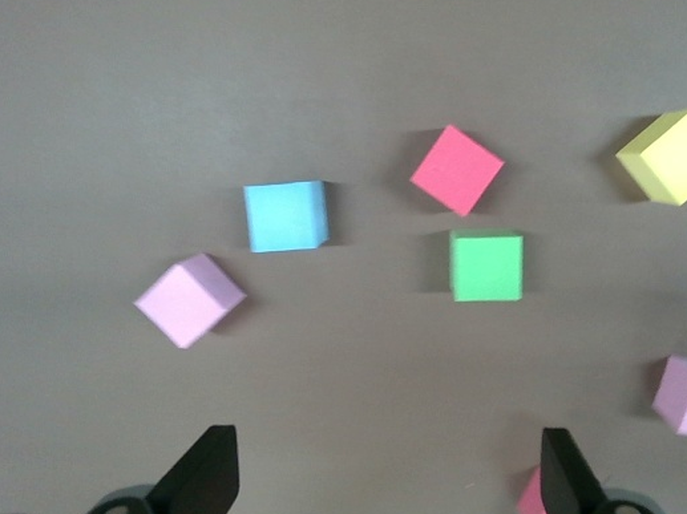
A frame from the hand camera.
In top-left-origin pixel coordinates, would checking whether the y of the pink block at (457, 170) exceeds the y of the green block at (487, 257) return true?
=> no
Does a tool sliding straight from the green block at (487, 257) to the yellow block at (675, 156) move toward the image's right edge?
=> yes
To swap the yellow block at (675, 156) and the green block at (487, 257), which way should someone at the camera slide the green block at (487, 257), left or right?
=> right
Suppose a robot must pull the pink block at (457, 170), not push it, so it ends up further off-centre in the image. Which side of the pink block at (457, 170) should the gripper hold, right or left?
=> right
